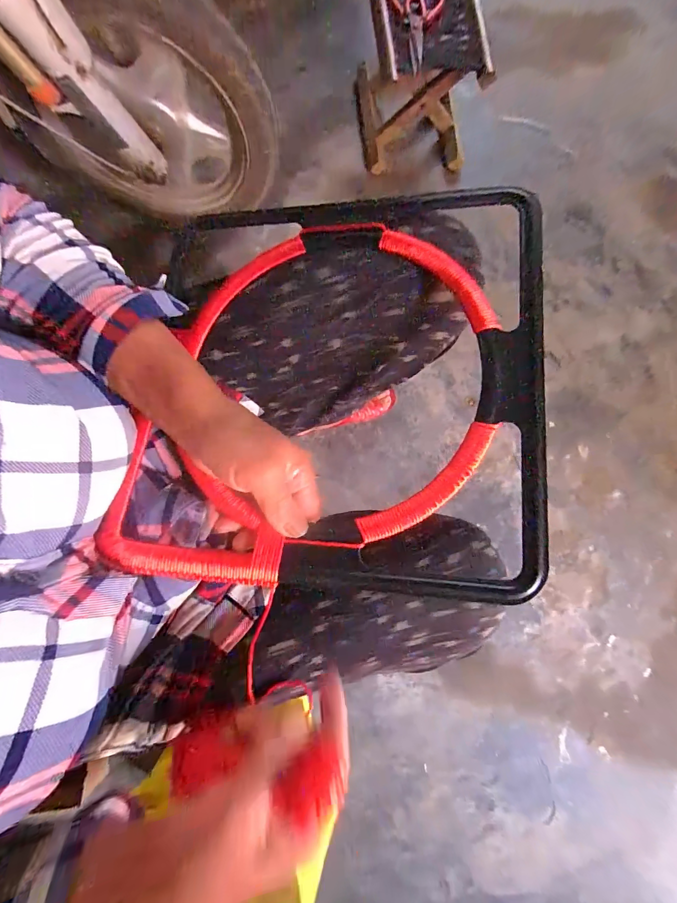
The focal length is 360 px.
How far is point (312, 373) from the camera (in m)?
0.274
